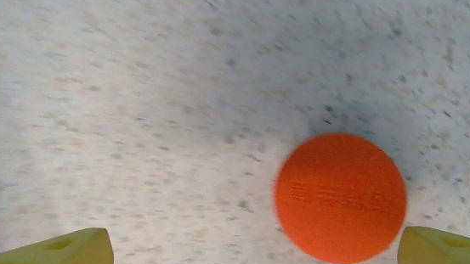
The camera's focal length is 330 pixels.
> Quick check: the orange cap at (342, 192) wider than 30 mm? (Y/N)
Y.
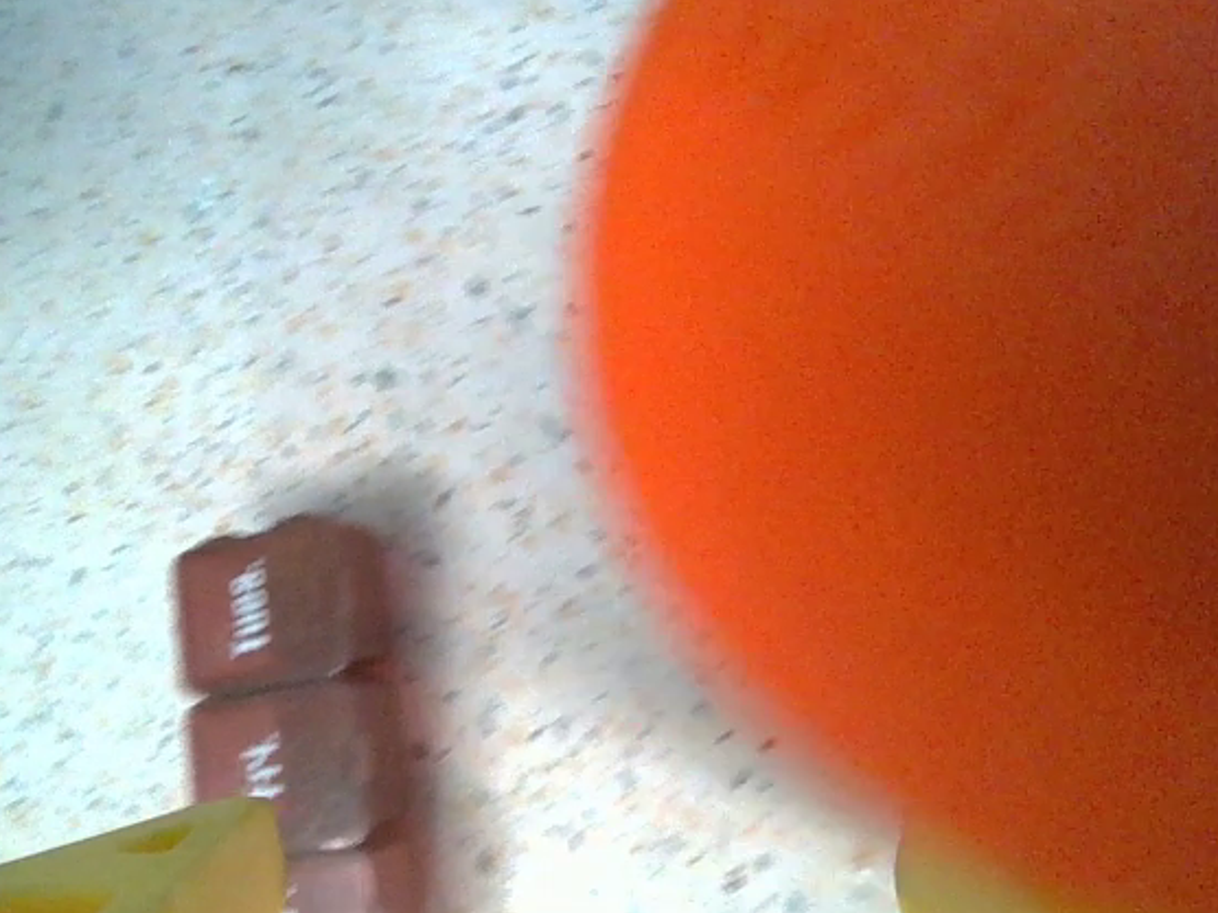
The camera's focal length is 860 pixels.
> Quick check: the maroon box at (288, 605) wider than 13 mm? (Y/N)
Y.
